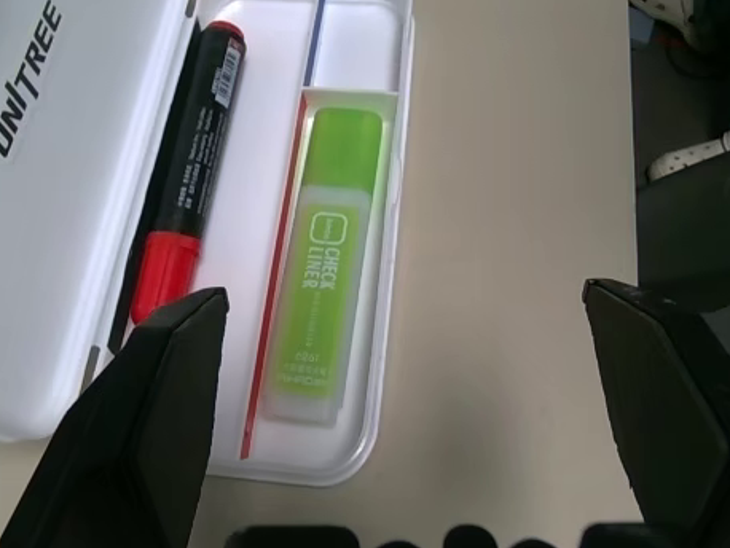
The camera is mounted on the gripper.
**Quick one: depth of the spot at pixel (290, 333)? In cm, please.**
19.5 cm

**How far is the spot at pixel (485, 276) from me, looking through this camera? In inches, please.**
8.5 in

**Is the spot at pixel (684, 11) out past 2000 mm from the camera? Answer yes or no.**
no

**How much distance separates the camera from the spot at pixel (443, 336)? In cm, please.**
20.8 cm

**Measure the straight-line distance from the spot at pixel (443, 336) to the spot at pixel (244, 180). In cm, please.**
9.1 cm

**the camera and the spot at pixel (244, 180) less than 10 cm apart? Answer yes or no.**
no

